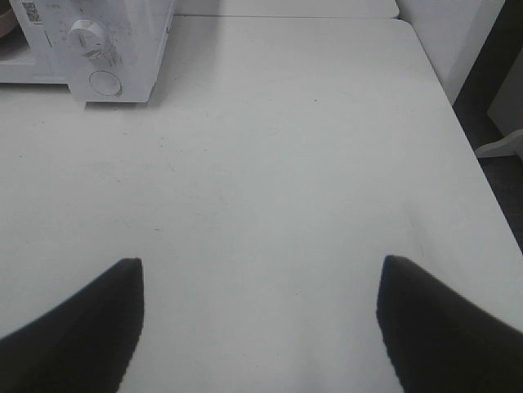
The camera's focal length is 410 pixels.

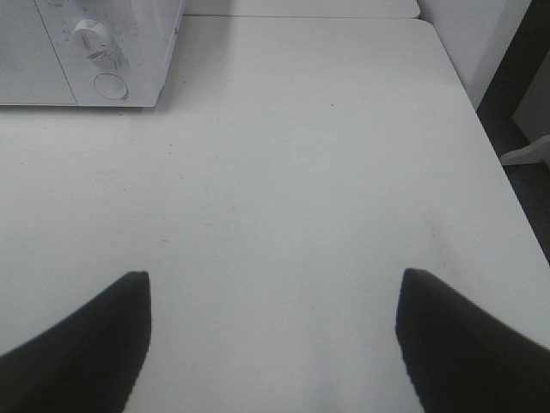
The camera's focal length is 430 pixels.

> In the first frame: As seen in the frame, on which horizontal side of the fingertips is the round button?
Left
